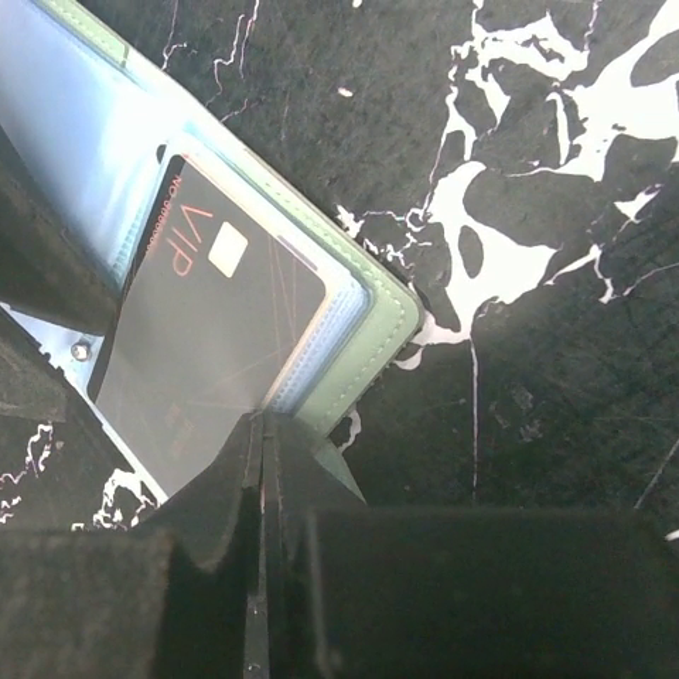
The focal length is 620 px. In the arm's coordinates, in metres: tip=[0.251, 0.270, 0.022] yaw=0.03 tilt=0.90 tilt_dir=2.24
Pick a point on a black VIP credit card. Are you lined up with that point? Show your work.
Black VIP credit card: at (224, 300)
Where the gripper would land if it went straight down: (285, 415)
Error right in the picture ≈ -0.011 m
Error up in the picture ≈ 0.029 m
Picture right, in the arm's axes = (cos(yaw), sin(yaw)) = (cos(0.03), sin(0.03)) = (1.000, 0.030)
Picture up, in the arm's axes = (-sin(yaw), cos(yaw)) = (-0.030, 1.000)
Move = error right × picture right + error up × picture up = -0.011 × (1.000, 0.030) + 0.029 × (-0.030, 1.000) = (-0.012, 0.029) m
Goal = tip + move = (0.251, 0.270) + (-0.012, 0.029) = (0.239, 0.299) m
Distance to move = √((-0.012)² + 0.029²) = 0.031 m
Lined up (within 0.02 m)? 0.031 ≥ 0.02, so no
